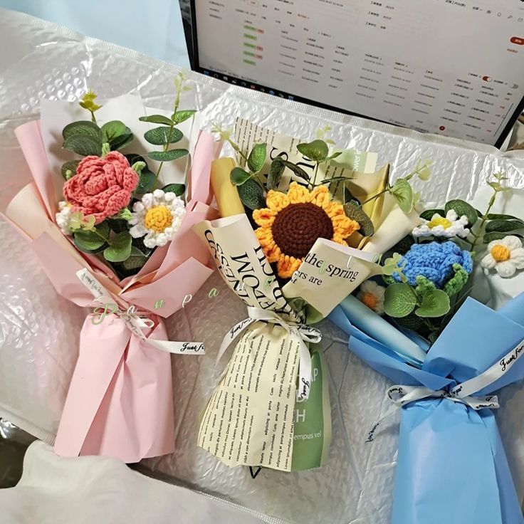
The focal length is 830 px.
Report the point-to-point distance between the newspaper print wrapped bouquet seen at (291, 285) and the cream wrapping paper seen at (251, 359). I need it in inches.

3

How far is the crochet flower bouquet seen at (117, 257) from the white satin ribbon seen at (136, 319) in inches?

3

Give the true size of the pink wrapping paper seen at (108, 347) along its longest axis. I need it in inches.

12

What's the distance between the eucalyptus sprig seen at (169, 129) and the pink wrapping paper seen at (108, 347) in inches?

8

